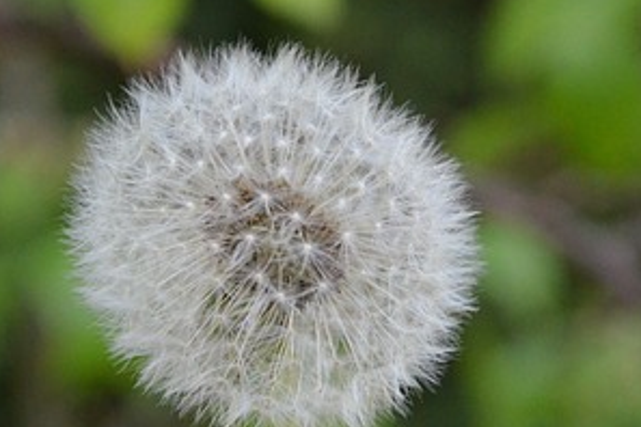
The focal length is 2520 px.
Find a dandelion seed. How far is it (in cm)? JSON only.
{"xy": [273, 244], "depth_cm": 25.8}
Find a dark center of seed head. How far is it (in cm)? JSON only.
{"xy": [275, 242], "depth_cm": 25.7}
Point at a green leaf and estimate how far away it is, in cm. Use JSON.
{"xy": [588, 44], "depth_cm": 52.6}
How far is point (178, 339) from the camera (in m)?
0.258
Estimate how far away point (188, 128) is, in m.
0.267
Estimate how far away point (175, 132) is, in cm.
26.7
